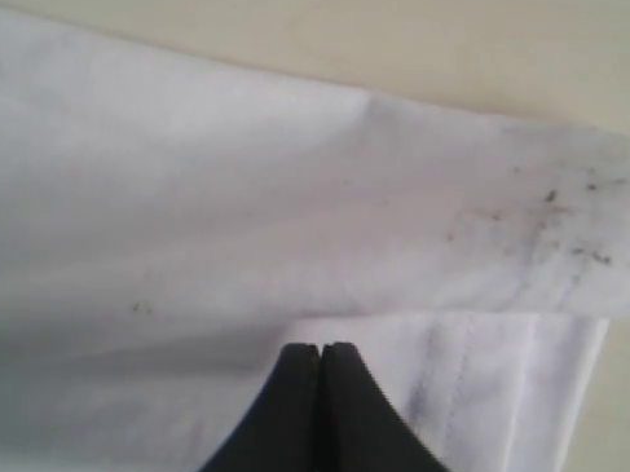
depth reading for the spot at pixel (358,171): 142 millimetres
the spot at pixel (282,202) camera range: 145 millimetres
sensor-to-spot at pixel (47,365) distance: 158 millimetres
front-most of the spot at pixel (57,370), the spot at pixel (619,348): The spot at pixel (619,348)
depth to the spot at pixel (158,69): 148 millimetres
